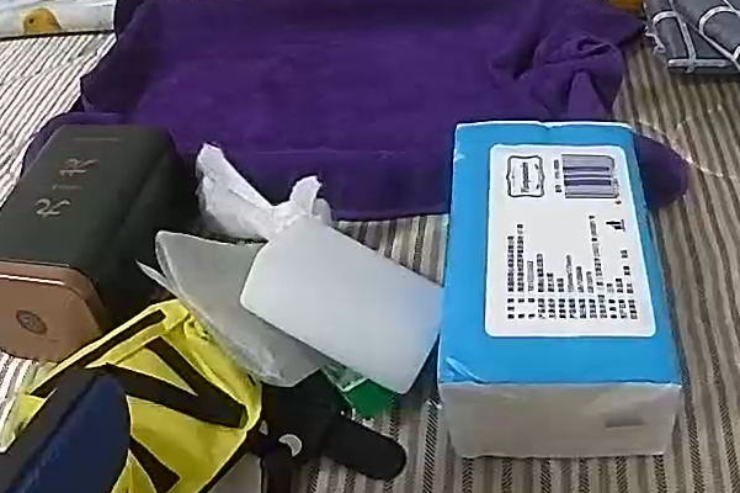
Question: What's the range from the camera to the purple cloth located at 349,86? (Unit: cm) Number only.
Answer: 51.4

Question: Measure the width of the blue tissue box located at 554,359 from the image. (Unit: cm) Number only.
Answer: 8.7

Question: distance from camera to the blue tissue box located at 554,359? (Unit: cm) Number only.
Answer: 26.7

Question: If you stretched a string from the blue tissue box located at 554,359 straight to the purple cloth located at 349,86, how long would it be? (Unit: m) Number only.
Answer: 0.296

